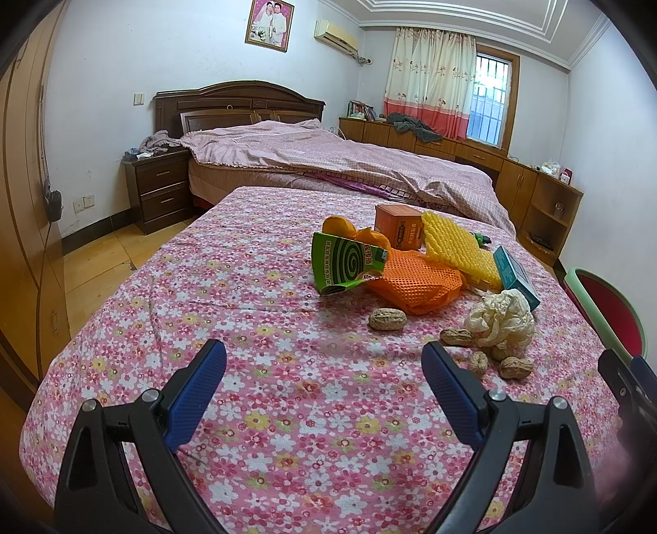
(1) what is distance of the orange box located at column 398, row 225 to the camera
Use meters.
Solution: 0.267m
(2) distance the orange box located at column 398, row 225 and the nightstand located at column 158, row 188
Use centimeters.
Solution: 163.0cm
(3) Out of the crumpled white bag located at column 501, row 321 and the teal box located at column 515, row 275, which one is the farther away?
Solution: The teal box
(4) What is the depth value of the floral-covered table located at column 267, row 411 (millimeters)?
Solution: 122mm
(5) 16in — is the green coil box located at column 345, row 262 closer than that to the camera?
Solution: Yes
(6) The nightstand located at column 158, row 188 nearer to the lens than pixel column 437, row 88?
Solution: Yes
